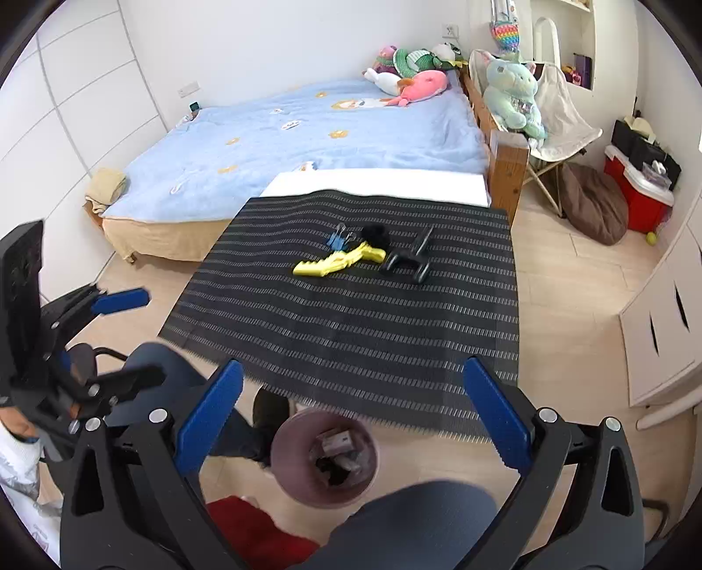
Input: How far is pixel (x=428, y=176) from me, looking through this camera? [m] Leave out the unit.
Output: 0.406
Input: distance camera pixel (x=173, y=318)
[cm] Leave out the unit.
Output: 32.1
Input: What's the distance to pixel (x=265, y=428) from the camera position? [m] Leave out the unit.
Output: 0.570
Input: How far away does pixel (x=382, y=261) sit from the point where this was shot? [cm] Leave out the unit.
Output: 30.7
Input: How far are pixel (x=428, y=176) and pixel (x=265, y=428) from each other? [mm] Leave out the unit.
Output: 647
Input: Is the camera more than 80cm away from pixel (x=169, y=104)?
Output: yes
